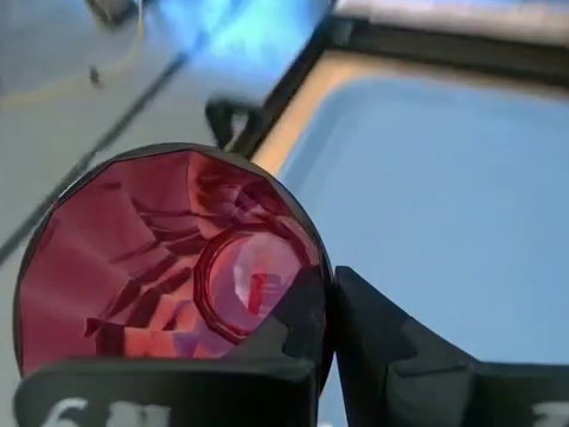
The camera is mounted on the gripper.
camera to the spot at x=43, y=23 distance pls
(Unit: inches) About 100.3 inches.
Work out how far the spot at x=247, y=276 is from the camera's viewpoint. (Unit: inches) About 5.0 inches.
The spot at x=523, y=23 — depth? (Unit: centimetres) About 44.7 centimetres.
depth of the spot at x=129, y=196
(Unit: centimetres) About 12.9 centimetres.
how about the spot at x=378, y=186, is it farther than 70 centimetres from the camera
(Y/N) N.
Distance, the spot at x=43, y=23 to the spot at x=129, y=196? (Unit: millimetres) About 3134 millimetres.
